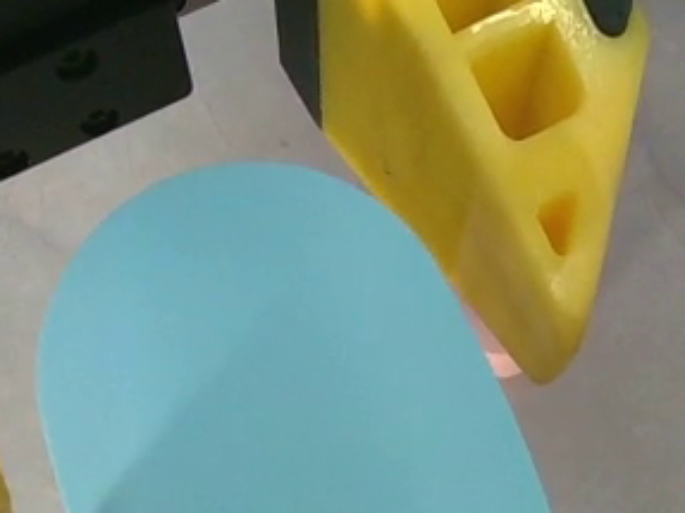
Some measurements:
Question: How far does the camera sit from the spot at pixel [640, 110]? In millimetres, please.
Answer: approximately 413 millimetres

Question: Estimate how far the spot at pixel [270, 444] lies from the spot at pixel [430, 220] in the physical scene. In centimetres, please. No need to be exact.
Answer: approximately 5 centimetres

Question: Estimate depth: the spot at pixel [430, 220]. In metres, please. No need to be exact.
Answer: approximately 0.12 metres

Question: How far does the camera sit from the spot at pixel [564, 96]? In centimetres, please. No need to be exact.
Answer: approximately 10 centimetres

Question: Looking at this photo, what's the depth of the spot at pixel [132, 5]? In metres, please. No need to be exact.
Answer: approximately 0.14 metres

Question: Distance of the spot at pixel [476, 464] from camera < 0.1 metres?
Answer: yes

